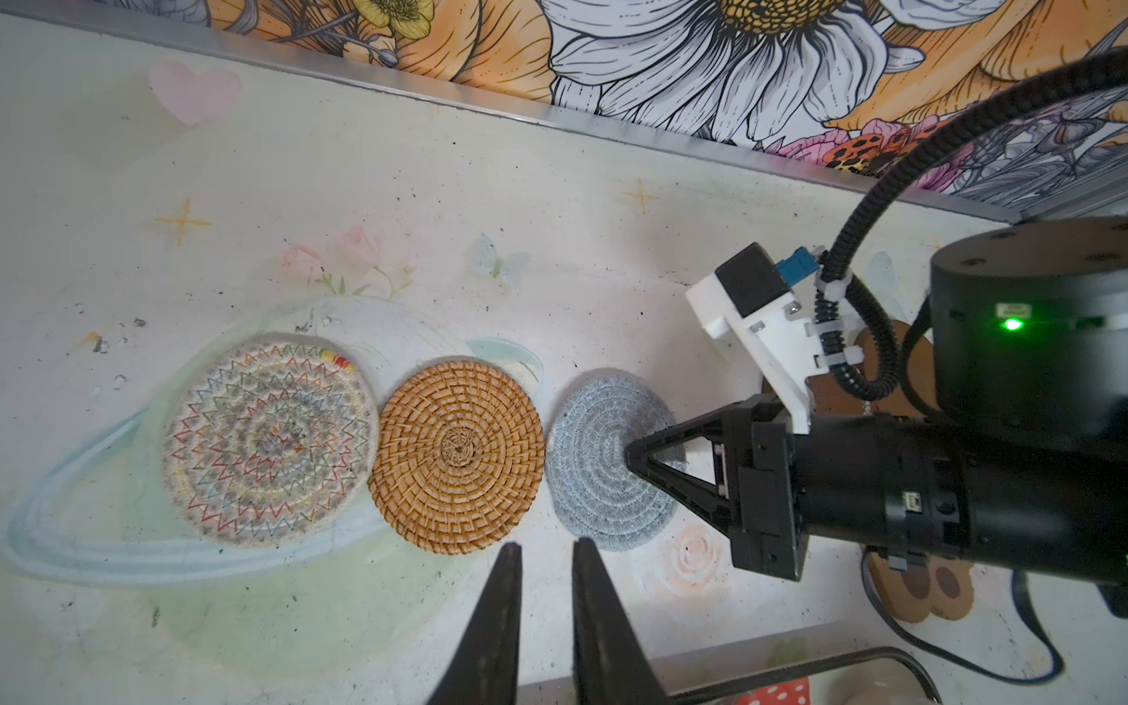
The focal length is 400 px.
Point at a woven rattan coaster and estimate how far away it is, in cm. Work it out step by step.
Position in the image: (460, 461)
Edge pixels: (380, 443), (542, 474)
Span in pixels = sqrt((542 - 380)^2 + (474 - 443)^2) = 165 px
True span: about 10.0 cm
Distance from the camera = focal length * true span / span in pixels = 400 * 10.0 / 165 = 24.2 cm
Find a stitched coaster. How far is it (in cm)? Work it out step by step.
Position in the image: (272, 424)
Edge pixels: (200, 374), (336, 510)
Span in pixels = sqrt((336 - 200)^2 + (510 - 374)^2) = 192 px
True span: about 10.4 cm
Distance from the camera = focal length * true span / span in pixels = 400 * 10.4 / 192 = 21.7 cm
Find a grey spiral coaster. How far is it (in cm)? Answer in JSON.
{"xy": [617, 510], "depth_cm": 26.0}
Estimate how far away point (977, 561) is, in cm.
16.2
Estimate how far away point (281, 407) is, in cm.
22.5
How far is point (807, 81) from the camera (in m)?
0.361
